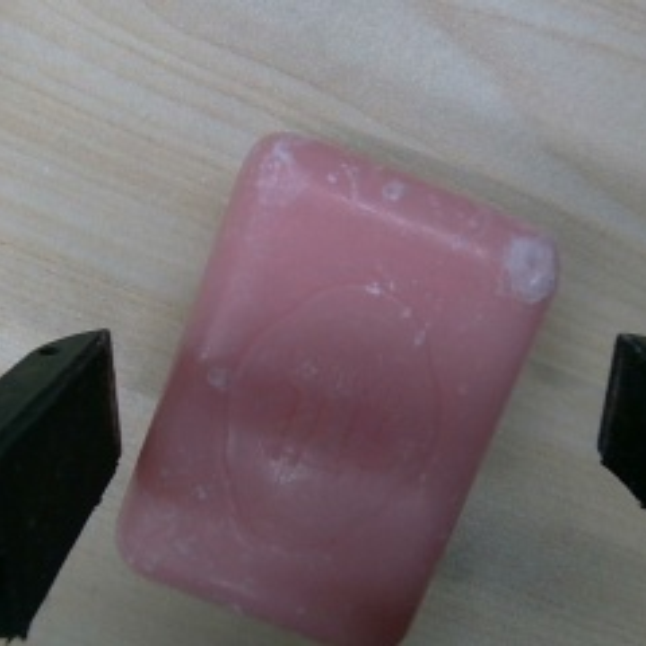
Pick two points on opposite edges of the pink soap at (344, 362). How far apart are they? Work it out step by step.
True size ≈ 7.3 cm
Opposite edges: (246, 613), (417, 180)
Apparent size = √((417 - 246)² + (613 - 180)²) = 466 px
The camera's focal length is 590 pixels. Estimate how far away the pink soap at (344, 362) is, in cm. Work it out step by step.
Distance from the camera = focal length · true size / apparent size = 590 · 7.3 / 466 = 9.2 cm
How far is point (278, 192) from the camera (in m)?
0.086
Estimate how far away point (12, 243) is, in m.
0.117
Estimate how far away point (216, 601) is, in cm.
9.4
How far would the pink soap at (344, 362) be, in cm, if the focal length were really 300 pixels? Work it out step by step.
Distance from the camera = focal length · true size / apparent size = 300 · 7.3 / 466 = 4.7 cm
